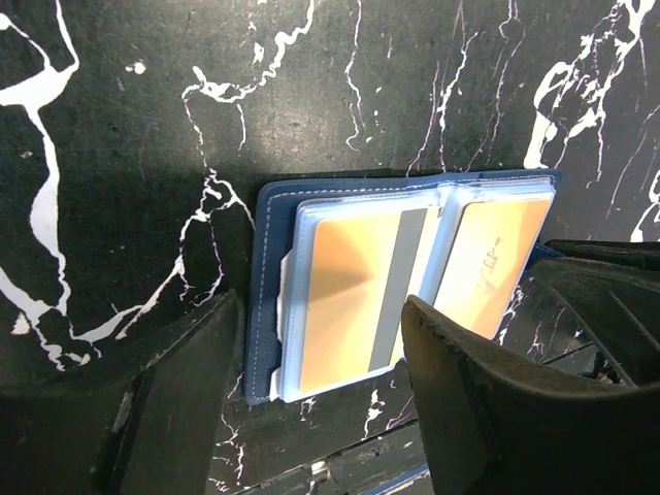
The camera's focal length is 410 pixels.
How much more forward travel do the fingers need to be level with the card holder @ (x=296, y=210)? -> 18 mm
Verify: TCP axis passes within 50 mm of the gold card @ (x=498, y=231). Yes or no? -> no
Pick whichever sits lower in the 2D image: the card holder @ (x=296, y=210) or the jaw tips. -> the jaw tips
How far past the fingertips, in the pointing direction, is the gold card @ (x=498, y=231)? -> 44 mm
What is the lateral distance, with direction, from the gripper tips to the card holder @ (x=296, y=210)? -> 7 mm left
